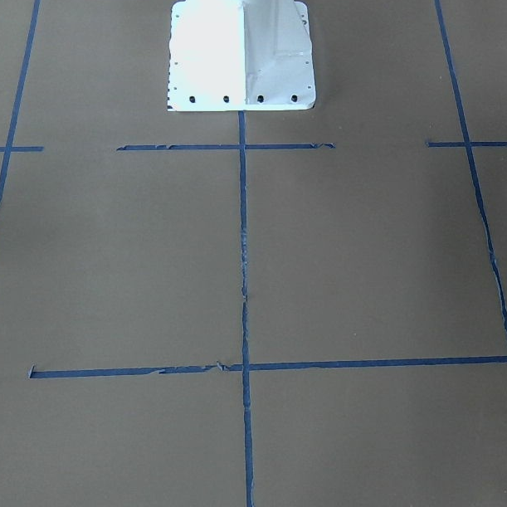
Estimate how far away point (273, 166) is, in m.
0.98
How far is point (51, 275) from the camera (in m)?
0.88
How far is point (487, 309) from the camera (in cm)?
89.1
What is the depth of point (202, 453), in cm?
78.1
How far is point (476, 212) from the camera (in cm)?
96.3
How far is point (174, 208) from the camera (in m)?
0.94
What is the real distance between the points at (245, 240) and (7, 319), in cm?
37.6
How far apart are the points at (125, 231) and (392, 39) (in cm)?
64.5
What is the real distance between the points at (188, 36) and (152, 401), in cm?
65.4
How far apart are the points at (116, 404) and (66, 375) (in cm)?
8.5
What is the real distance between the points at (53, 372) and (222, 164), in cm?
43.1
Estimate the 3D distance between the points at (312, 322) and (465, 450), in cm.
28.4
